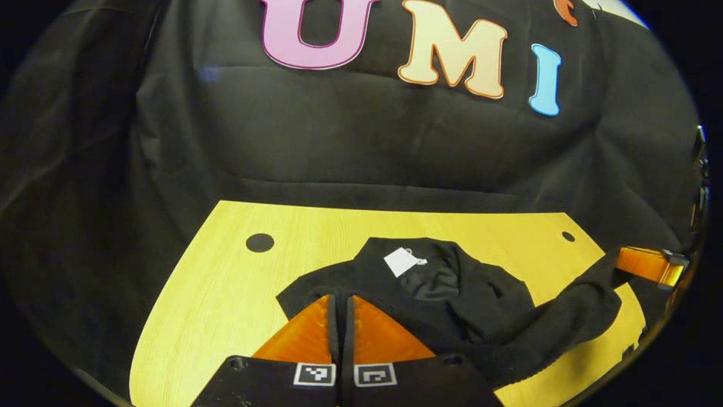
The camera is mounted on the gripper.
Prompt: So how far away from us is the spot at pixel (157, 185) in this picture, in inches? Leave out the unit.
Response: 21.3

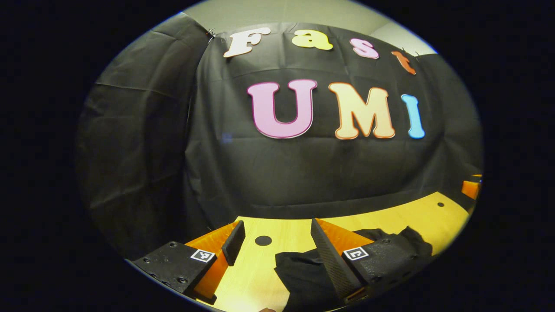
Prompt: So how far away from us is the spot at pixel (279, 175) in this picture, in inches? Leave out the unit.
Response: 24.1

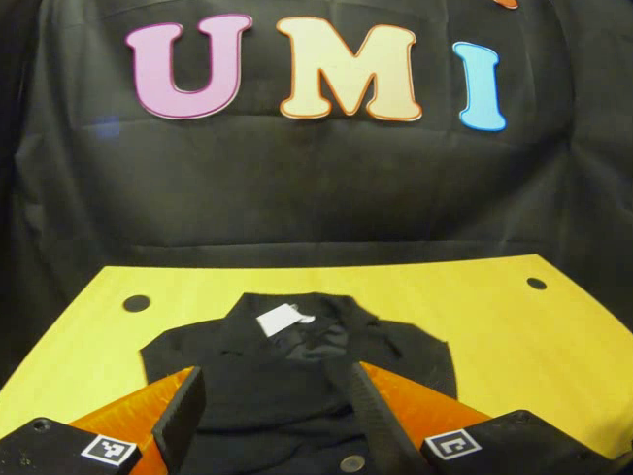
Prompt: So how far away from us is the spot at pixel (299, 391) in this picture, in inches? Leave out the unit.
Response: 12.0

